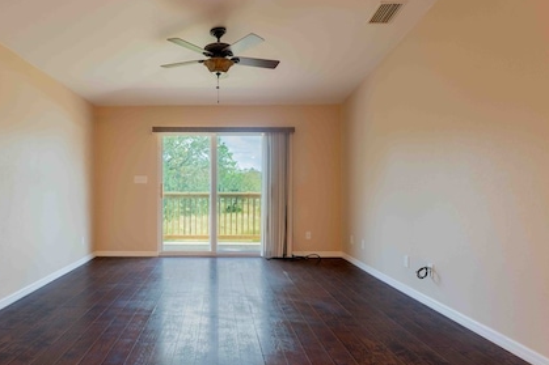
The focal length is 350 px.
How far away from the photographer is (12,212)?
2927 millimetres

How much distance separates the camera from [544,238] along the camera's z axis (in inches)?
89.6

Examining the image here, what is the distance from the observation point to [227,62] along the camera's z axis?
10.5ft

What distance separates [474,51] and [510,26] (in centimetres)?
31

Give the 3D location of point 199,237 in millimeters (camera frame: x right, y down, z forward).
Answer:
(-1303, 949, 5773)

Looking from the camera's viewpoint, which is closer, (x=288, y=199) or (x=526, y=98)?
(x=526, y=98)

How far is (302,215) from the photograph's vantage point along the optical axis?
567cm

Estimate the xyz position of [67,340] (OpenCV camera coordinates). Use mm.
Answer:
(-1437, 1103, 2161)

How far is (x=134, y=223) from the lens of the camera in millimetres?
5267

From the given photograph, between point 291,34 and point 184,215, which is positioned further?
point 184,215

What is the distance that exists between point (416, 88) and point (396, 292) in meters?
2.02

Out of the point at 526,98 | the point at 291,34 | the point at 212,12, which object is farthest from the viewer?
the point at 291,34

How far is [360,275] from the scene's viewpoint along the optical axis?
14.8 ft

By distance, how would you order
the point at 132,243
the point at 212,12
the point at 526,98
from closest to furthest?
the point at 526,98
the point at 212,12
the point at 132,243

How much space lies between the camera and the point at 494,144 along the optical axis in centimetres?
266

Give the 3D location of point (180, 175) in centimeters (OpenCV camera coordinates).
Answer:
(-159, -10, 561)

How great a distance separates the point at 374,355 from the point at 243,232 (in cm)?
384

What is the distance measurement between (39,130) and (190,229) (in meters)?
2.88

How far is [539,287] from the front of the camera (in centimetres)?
228

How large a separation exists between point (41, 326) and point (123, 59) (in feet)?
8.92

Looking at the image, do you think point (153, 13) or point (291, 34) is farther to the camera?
point (291, 34)

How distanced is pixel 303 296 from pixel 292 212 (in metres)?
2.21

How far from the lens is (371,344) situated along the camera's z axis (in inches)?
96.4
